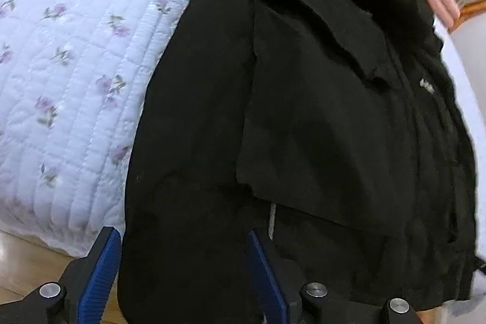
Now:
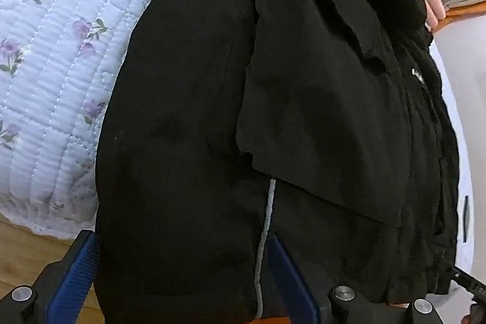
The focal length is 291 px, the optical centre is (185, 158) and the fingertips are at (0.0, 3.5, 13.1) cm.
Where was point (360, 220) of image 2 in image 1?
[366, 236]
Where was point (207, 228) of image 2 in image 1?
[215, 248]
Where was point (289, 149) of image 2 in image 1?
[288, 177]
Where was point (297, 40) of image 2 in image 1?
[294, 76]
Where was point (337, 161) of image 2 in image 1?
[336, 184]
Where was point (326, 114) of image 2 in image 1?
[324, 142]
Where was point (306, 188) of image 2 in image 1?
[305, 210]
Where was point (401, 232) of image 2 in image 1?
[410, 243]
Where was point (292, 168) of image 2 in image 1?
[291, 194]
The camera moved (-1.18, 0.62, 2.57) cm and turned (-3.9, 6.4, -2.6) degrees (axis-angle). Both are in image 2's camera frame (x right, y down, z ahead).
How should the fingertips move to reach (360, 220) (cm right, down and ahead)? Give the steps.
Same point in image 1: (366, 236)
Lens distortion: noticeable, but triangulation still works here
Corrected for the turn = (366, 236) rotated by (3.9, -6.4, 2.6) degrees = (318, 218)
Disparity in x = 318 - 360 = -42 px
Pixels from centre = 318 - 185 = 133 px
Depth = (focal length * move right - pixels from centre * move ahead) / disparity = (291 * (-1.18) - 133 * 2.57) / (-42) = (-343.38 - 341.81) / (-42) = -685.19 / (-42) = 16.3 cm
Right of the camera: about 11.5 cm
Down from the camera: about 4.1 cm
Offset = (right, down, depth) - fingertips = (11.5, 4.1, 16.3) - (0.0, 3.5, 13.1) = (11.5, 0.6, 3.2) cm
If I closed now, would that point be between the fingertips? no
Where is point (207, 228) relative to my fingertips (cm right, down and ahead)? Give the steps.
Same point in image 1: (215, 248)
Lens distortion: small
Corrected for the turn = (215, 248) rotated by (3.9, -6.4, 2.6) degrees = (179, 227)
Disparity in x = 179 - 207 = -28 px
Pixels from centre = 179 - 185 = -6 px
Depth = (focal length * move right - pixels from centre * move ahead) / disparity = (291 * (-1.18) - (-6) * 2.57) / (-28) = (-343.38 - (-15.42)) / (-28) = -327.96 / (-28) = 11.7 cm
Right of the camera = (x - centre x) * depth / focal length = (207 - 185) * 11.7 / 291 = 0.9 cm
Down from the camera = (y - centre y) * depth / focal length = (228 - 158) * 11.7 / 291 = 2.8 cm
Offset = (right, down, depth) - fingertips = (0.9, 2.8, 11.7) - (0.0, 3.5, 13.1) = (0.9, -0.7, -1.4) cm
If I closed now, would that point be between the fingertips? yes
